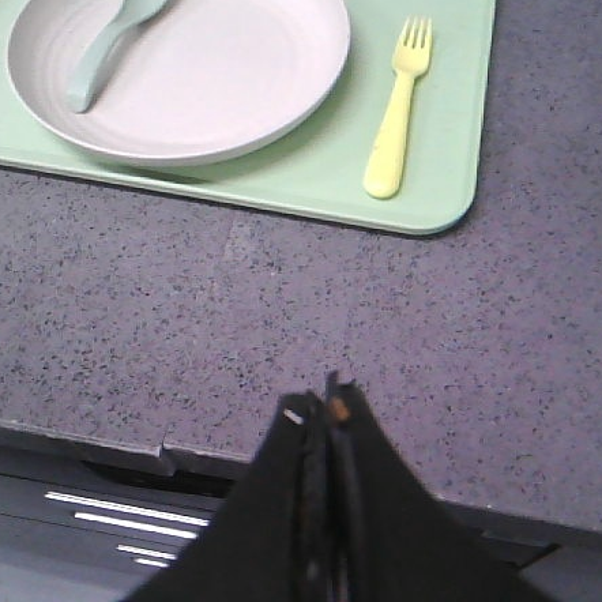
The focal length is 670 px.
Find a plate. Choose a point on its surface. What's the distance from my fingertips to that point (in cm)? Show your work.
Where the fingertips would meet: at (327, 443), depth ≈ 11.7 cm
Plate: at (243, 53), depth ≈ 46.7 cm
Forward = object depth - fingertip depth = 46.7 - 11.7 = 35.0 cm
Right of the fingertips ≈ -5.0 cm
Down from the fingertips ≈ -17.5 cm
Total distance = sqrt(forward^2 + right^2 + down^2) = sqrt(35.0^2 + (-5.0)^2 + (-17.5)^2) = 39.4 cm
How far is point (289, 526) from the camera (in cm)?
7.4
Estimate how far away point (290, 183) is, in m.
0.410
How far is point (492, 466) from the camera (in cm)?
32.0
